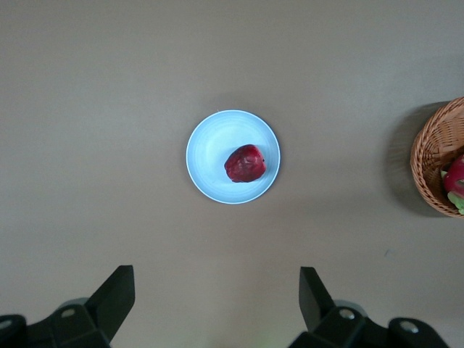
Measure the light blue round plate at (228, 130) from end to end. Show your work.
Physical size ≈ 19.9 cm
Edges: (233, 110), (233, 204)
Apparent size = 204 - 110 = 94 px
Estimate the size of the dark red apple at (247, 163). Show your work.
Physical size ≈ 8.0 cm
Edges: (227, 173), (262, 156)
Apparent size = √((262 - 227)² + (173 - 156)²) = 39 px
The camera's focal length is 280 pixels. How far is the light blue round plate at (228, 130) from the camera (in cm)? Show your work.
Depth = focal length × physical size / apparent size = 280 × 19.9 / 94 = 59.3 cm
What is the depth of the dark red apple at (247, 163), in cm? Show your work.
Depth = focal length × physical size / apparent size = 280 × 8.0 / 39 = 57.4 cm
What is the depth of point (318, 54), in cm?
58.1
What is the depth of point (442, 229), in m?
0.627
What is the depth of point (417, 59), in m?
0.577
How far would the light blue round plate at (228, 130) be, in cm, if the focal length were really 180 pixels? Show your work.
Depth = focal length × physical size / apparent size = 180 × 19.9 / 94 = 38.1 cm
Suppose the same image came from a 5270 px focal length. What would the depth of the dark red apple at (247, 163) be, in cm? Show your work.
Depth = focal length × physical size / apparent size = 5270 × 8.0 / 39 = 1081.0 cm
